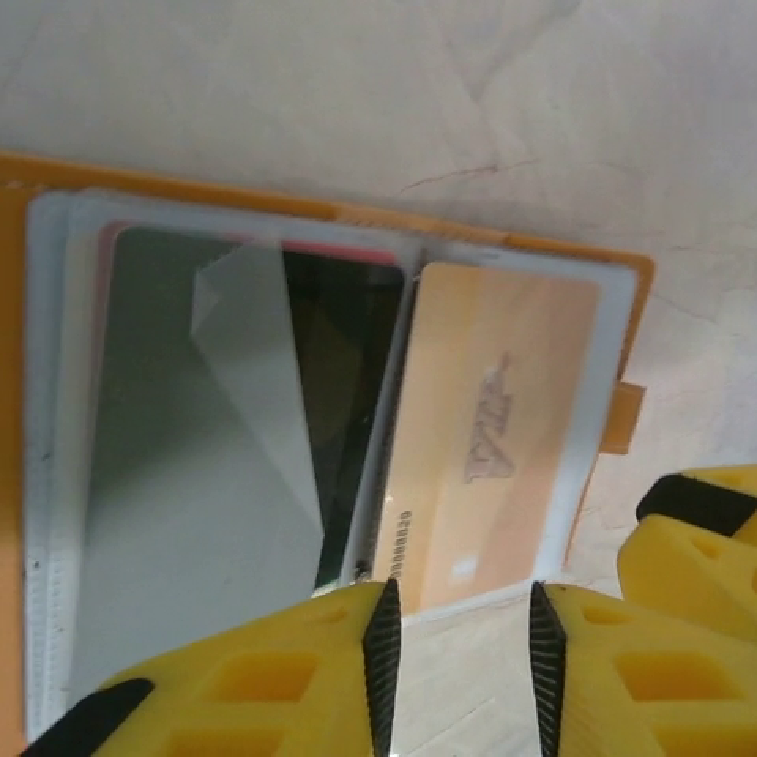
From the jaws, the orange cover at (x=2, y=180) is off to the left as seen in the photo.
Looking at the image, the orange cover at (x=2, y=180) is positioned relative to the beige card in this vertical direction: up.
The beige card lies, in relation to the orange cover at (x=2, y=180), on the right side of it in the image.
